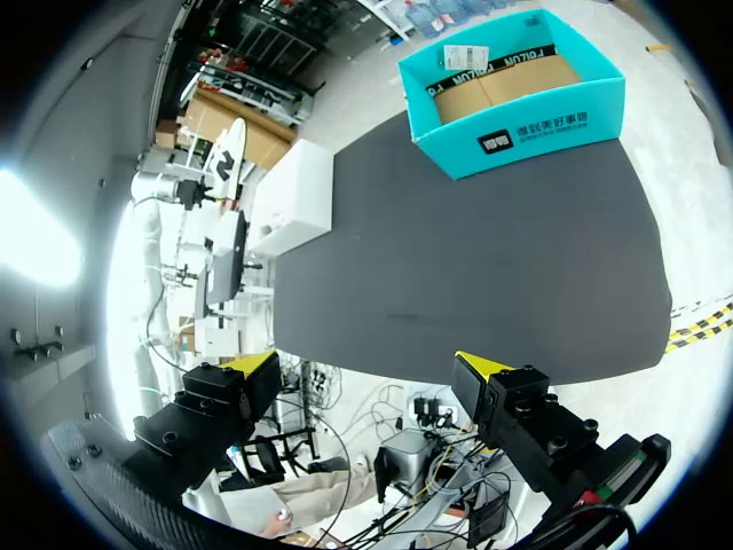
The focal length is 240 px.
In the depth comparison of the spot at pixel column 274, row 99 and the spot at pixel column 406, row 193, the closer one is the spot at pixel column 406, row 193.
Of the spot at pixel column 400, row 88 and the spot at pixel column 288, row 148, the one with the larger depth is the spot at pixel column 288, row 148.
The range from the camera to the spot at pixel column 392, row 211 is 1.9ft.
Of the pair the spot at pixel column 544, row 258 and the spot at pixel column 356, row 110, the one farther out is the spot at pixel column 356, row 110.
